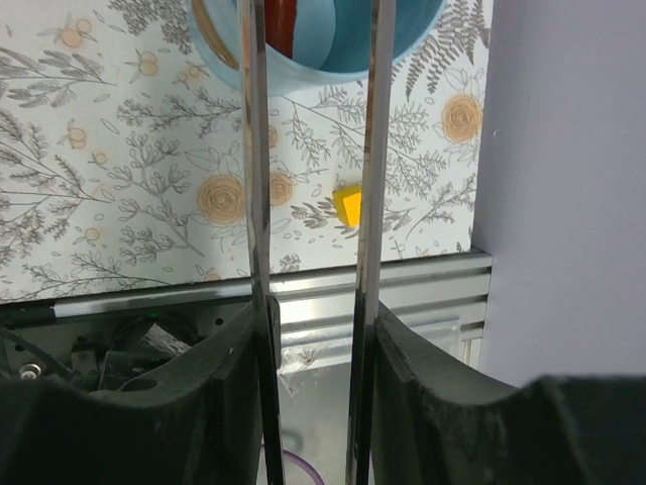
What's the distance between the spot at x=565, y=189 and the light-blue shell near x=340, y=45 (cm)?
20.8 centimetres
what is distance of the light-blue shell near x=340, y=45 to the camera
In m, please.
0.311 metres
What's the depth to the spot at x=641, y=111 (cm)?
28.6 centimetres
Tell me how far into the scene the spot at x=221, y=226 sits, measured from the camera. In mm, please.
340 millimetres
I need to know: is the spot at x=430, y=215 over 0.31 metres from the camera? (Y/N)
Y
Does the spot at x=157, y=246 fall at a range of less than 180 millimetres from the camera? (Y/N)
N
